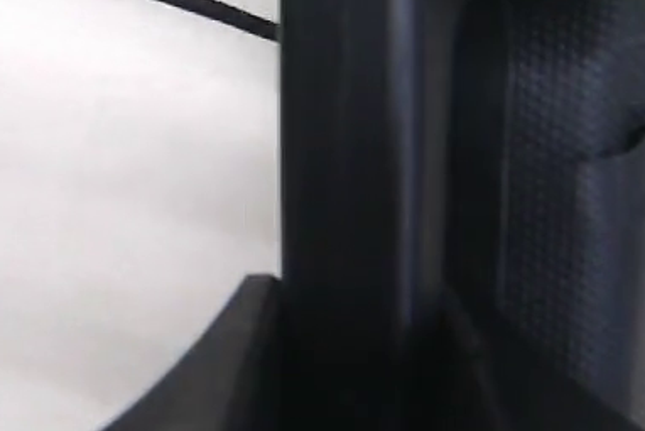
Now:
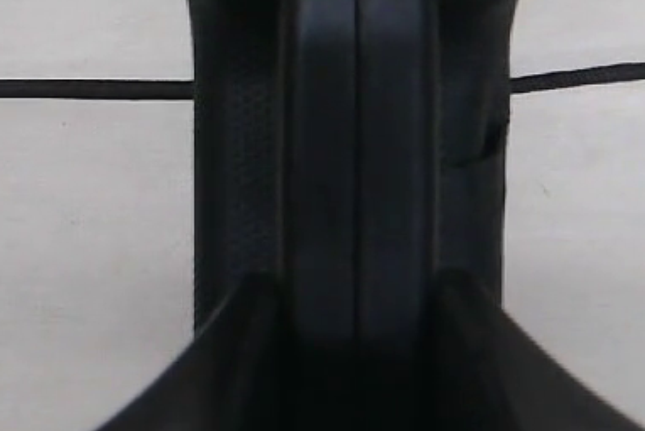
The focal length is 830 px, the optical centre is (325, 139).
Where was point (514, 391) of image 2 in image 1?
on the gripper
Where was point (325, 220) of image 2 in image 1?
moved
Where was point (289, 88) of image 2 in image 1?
moved
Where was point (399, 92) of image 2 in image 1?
moved
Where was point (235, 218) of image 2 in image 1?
moved
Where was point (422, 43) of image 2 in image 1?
moved
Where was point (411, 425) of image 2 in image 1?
moved
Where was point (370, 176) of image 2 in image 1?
moved
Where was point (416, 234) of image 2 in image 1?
moved
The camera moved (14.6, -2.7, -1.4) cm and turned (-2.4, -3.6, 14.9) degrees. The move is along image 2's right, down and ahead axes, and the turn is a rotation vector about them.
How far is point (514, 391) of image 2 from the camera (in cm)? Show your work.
Match in image 1: it moves with the camera, so can't triangulate
Depth by eye ≈ 8.2 cm
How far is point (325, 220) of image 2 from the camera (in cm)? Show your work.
Match in image 1: it moved, so can't triangulate
Depth by eye ≈ 10.7 cm
